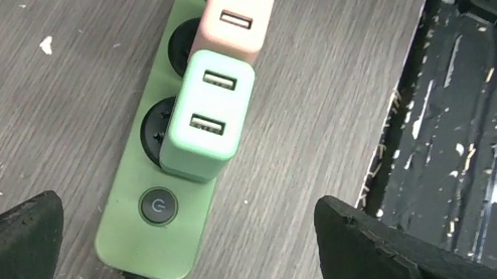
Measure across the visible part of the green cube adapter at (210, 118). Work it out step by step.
Actual span: about 2.6 cm
Opposite edges: (174, 107), (242, 128)
Apparent span = sqrt((242 - 174)^2 + (128 - 107)^2) = 71 px
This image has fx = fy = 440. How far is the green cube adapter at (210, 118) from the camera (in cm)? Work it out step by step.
Depth = focal length * actual span / apparent span = 440 * 2.6 / 71 = 16.1 cm
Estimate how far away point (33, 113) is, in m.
0.226
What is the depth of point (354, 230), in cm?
11.1
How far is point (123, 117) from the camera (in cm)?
23.2
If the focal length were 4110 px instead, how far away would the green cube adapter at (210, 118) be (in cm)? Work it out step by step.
Depth = focal length * actual span / apparent span = 4110 * 2.6 / 71 = 150.5 cm
